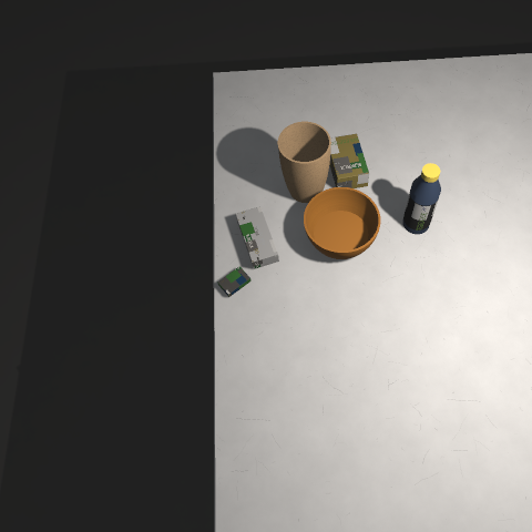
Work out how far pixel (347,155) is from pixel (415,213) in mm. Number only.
191
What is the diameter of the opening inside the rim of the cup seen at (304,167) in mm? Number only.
87
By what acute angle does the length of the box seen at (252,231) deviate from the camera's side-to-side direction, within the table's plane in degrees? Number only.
73
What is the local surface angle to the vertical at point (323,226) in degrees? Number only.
89
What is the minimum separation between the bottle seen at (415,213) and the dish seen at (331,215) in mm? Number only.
51
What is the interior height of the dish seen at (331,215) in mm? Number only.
52
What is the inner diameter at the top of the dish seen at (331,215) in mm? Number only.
132
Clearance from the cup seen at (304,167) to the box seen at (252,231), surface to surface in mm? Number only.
64
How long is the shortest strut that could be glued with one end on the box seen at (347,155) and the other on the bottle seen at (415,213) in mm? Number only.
97
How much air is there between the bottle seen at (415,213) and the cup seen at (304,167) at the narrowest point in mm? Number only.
154
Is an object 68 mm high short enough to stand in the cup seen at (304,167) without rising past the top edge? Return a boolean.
true
